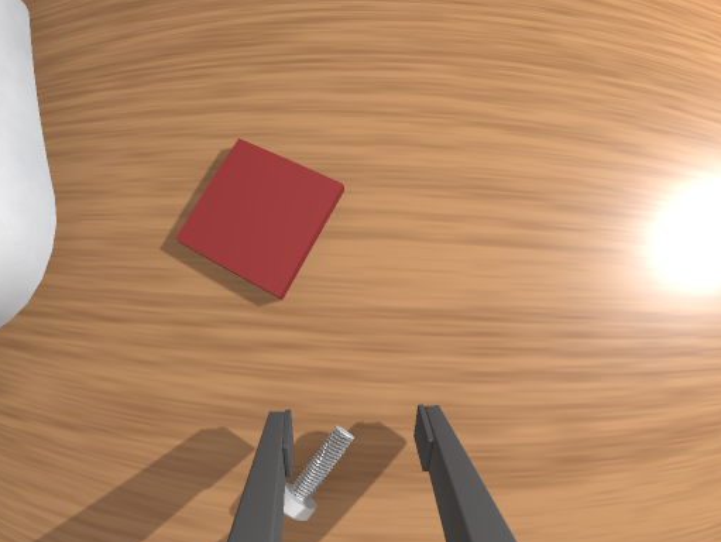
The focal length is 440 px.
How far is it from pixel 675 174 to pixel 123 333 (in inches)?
10.02

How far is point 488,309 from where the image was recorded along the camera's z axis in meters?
0.159

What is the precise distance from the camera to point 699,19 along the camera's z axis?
19.6cm

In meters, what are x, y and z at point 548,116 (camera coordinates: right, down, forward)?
(0.084, -0.068, 0.178)

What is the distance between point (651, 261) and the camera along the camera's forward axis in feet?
0.530

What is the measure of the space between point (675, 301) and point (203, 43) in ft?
0.819

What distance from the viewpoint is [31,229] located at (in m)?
0.154

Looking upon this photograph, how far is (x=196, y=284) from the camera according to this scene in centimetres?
16.4

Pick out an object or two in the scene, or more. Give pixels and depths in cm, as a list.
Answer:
- bolt [315, 474]: 13.7 cm
- tile [261, 216]: 16.3 cm

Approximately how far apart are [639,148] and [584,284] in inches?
2.97

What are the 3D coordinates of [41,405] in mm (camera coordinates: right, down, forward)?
(-138, 60, 153)

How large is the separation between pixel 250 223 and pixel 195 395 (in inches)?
2.69

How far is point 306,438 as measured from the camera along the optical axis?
150 millimetres

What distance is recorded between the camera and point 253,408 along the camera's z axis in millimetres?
153

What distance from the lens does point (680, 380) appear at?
15.0cm
